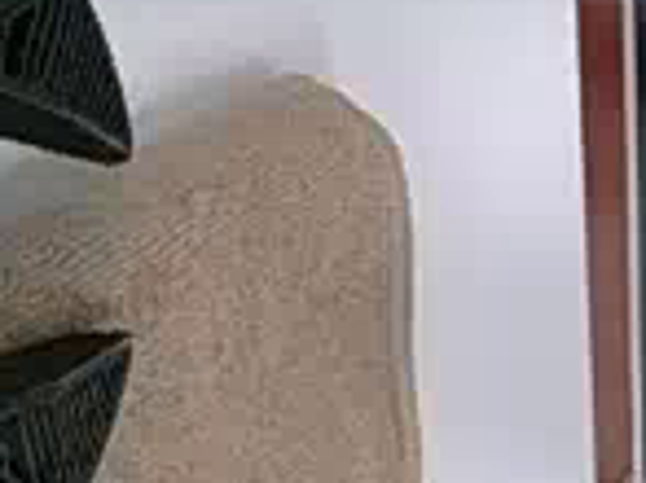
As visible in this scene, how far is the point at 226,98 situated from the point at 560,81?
22.6cm

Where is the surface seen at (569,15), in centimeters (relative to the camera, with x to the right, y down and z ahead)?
(12.2, -11.2, 45.9)

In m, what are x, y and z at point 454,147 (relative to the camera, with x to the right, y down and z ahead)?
(0.055, -0.039, 0.388)

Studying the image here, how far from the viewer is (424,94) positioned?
36.4 centimetres

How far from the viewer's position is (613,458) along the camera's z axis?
3311 mm

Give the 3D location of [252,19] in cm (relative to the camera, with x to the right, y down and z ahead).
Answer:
(-2.0, -6.6, 29.1)

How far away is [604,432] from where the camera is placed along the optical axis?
3197 mm

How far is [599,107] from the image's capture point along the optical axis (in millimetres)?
2862

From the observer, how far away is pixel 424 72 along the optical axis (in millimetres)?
363

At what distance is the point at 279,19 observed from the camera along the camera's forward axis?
0.299 meters

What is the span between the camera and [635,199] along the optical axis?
3223mm

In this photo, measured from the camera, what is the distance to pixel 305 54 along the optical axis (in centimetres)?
31.0

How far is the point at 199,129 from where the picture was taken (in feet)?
0.908
